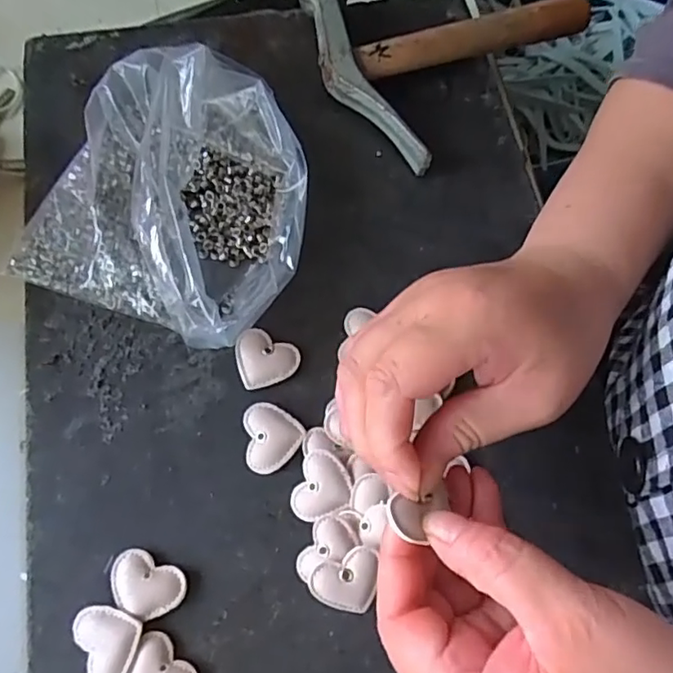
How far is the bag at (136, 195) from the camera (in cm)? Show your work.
Opposite edges: (248, 70), (128, 315)
Actual span: about 14.8 cm
Span in the image = sqrt((248 - 128)^2 + (315 - 70)^2) = 273 px
Focal length: about 590 px
Distance from the camera = focal length * actual span / span in the image = 590 * 14.8 / 273 = 32.0 cm
